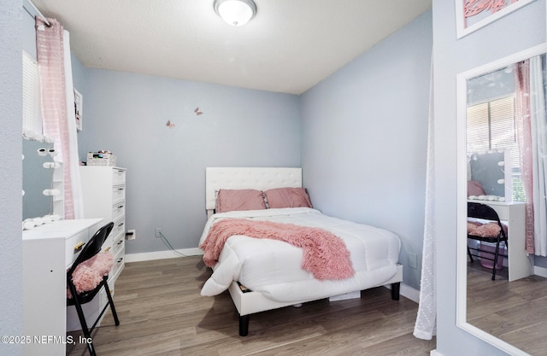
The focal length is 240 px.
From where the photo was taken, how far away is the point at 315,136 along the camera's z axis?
364 cm

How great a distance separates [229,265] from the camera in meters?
1.69

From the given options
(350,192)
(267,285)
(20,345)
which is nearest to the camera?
(20,345)

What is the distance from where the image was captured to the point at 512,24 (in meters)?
1.10

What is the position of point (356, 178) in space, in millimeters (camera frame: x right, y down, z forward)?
(978, 10, 2818)

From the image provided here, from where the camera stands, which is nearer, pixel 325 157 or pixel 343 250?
pixel 343 250

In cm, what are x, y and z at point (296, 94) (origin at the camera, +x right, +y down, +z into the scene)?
(38, -141, 405)

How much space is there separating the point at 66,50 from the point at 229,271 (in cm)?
234

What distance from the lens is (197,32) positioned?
227 cm

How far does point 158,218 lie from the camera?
3268 mm

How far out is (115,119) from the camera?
3102 millimetres

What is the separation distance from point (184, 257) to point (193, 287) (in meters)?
1.02

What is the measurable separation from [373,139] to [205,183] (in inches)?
91.0

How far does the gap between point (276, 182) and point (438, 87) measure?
267 centimetres

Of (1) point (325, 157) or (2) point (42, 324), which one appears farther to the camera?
(1) point (325, 157)

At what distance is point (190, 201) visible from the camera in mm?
3428

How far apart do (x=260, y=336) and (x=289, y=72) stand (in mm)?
2947

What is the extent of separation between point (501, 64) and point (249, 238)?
6.01ft

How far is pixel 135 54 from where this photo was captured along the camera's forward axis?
8.77 ft

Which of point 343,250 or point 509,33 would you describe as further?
point 343,250

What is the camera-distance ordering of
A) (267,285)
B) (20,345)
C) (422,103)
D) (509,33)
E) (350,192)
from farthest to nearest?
(350,192)
(422,103)
(267,285)
(509,33)
(20,345)

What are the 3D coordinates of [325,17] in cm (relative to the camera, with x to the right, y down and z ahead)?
(45, -139, 208)

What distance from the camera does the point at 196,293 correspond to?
7.45 ft
